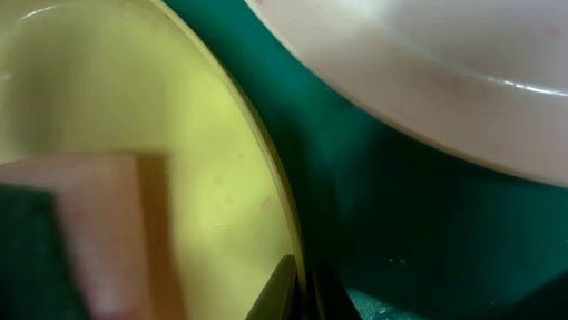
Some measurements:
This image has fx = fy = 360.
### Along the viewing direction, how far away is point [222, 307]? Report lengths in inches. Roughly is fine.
Point [222, 307] lies at roughly 5 in from the camera.

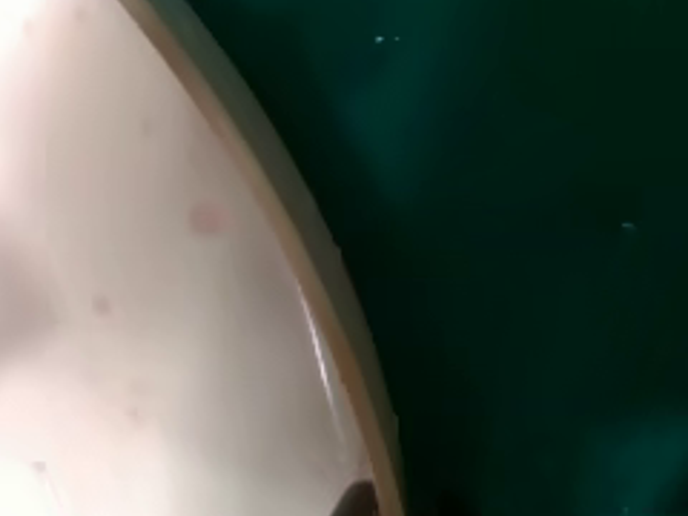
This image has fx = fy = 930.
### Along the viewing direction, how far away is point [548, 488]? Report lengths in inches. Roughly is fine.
Point [548, 488] lies at roughly 4 in from the camera.

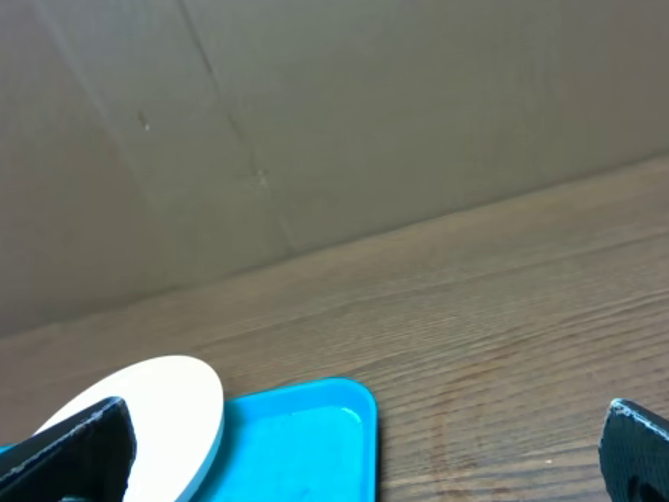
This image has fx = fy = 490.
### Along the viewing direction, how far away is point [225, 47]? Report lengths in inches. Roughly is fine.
Point [225, 47] lies at roughly 21 in from the camera.

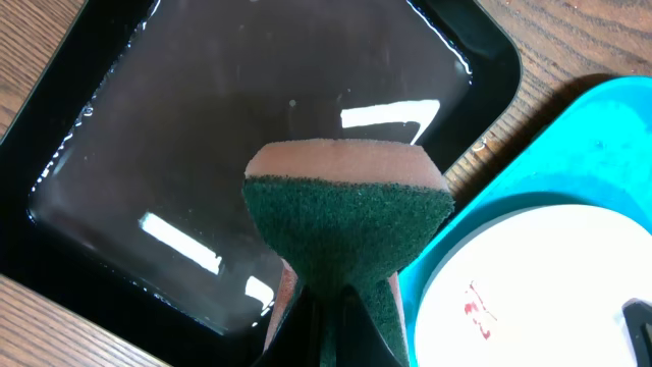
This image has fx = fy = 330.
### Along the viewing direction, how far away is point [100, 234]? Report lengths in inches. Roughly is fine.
Point [100, 234] lies at roughly 9 in from the camera.

